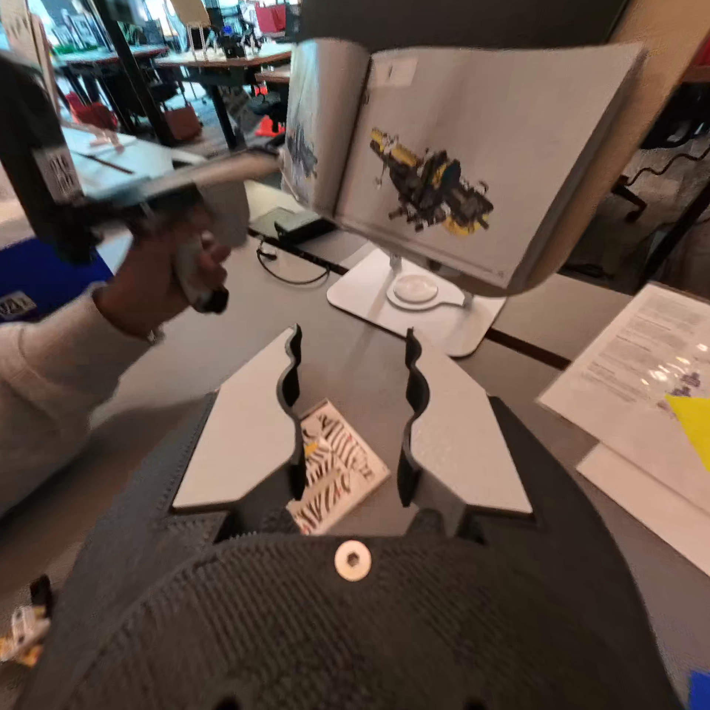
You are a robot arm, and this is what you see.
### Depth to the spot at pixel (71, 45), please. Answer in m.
3.574 meters

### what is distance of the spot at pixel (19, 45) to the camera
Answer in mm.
831 millimeters

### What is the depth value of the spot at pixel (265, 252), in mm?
534 millimeters

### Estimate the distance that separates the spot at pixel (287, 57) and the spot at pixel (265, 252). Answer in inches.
92.7 inches

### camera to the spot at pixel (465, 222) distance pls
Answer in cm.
21.9 centimeters

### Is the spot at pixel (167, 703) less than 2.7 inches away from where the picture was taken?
yes

